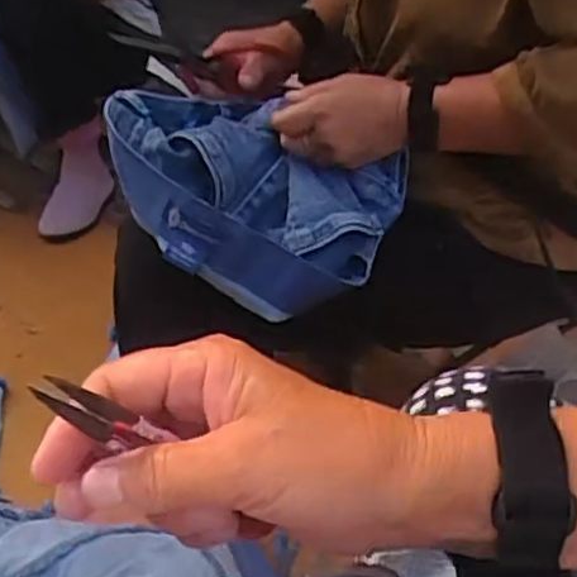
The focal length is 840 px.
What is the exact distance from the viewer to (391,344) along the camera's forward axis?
86.3 centimetres

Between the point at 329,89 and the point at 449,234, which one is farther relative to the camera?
the point at 449,234

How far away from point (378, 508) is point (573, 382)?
1011 millimetres

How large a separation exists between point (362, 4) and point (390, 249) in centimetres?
23.3

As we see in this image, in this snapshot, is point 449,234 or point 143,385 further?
point 449,234

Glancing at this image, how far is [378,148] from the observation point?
73.3 centimetres

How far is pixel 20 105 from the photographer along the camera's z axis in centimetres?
147.2

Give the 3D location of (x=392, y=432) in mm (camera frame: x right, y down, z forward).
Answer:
(35, 48, 280)

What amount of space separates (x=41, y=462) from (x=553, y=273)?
651mm

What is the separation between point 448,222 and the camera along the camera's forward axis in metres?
0.793

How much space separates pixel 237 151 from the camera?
28.78 inches

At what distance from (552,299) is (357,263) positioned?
247 millimetres

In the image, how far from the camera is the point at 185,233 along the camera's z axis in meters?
0.686

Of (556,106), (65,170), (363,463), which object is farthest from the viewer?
(65,170)

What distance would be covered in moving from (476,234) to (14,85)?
3.133 ft

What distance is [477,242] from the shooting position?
80.2 cm

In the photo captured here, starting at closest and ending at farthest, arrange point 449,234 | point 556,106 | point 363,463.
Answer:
point 363,463 → point 556,106 → point 449,234

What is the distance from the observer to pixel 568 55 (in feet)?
2.029

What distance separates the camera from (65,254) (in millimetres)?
1418

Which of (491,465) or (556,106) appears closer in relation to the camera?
(491,465)

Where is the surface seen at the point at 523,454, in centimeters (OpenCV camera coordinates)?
(7.8, 5.6, 28.1)

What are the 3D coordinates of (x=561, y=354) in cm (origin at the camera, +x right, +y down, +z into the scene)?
(40.6, 9.9, 126.3)
